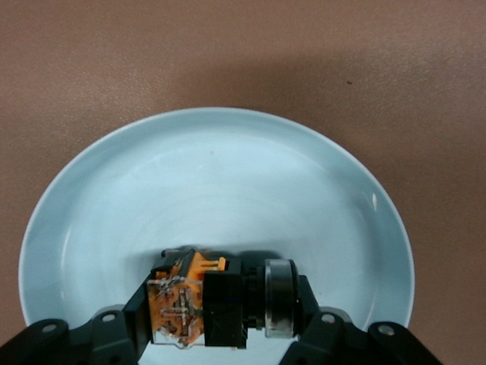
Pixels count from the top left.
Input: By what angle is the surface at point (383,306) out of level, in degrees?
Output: 28°.
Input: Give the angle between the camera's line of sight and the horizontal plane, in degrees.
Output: 75°.
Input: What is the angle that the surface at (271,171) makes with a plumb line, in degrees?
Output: 84°.
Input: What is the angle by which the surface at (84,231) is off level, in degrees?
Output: 21°.
